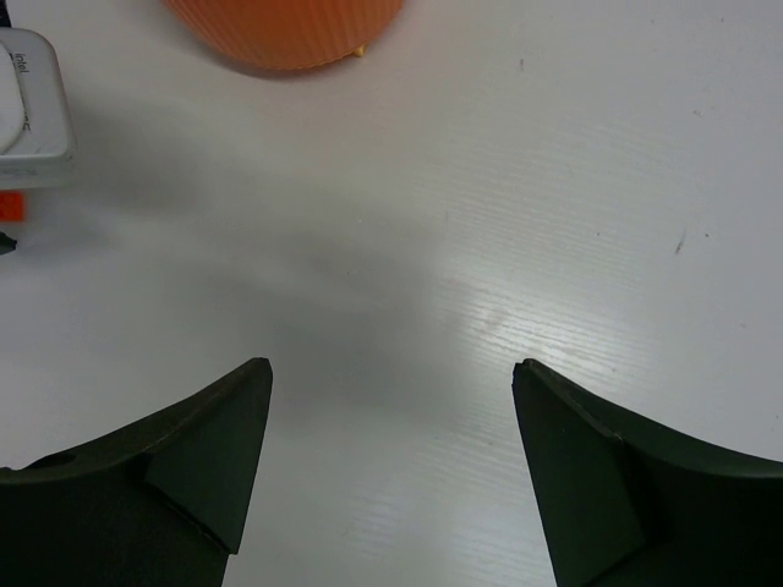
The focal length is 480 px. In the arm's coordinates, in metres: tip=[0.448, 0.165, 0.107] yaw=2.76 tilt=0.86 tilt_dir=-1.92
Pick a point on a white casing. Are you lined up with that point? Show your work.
White casing: at (31, 111)
Spot straight below the gripper: (401, 339)
Error right in the image ≈ -0.103 m
Error up in the image ≈ 0.076 m
Image right, in the arm's axes = (cos(yaw), sin(yaw)) = (cos(2.76), sin(2.76)) = (-0.928, 0.372)
Image up, in the arm's axes = (-sin(yaw), cos(yaw)) = (-0.372, -0.928)
Move = error right × image right + error up × image up = -0.103 × (-0.928, 0.372) + 0.076 × (-0.372, -0.928) = (0.067, -0.109) m
Goal = tip + move = (0.448, 0.165) + (0.067, -0.109) = (0.515, 0.056) m
Length of the move = √(0.067² + (-0.109)²) = 0.128 m
Lined up (within 0.02 m)? 0.128 ≥ 0.02, so no
